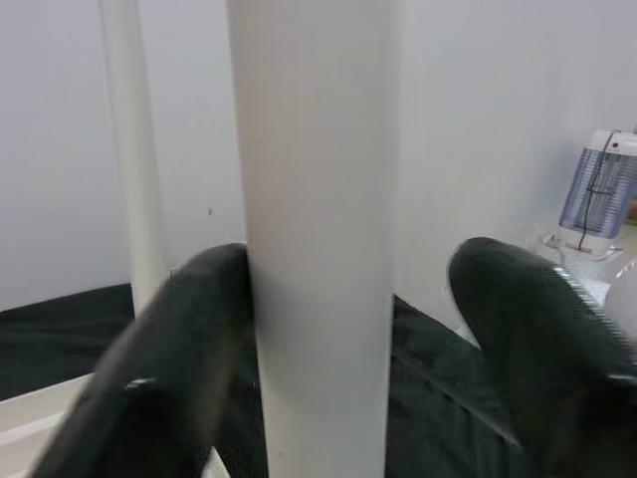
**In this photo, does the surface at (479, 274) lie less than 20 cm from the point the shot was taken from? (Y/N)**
Y

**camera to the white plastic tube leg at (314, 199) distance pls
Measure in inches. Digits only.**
3.0

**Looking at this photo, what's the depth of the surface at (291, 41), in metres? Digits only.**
0.068

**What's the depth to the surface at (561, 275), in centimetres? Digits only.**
7.4

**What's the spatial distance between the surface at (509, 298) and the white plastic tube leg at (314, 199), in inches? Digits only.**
1.6

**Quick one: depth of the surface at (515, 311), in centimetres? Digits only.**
7.3

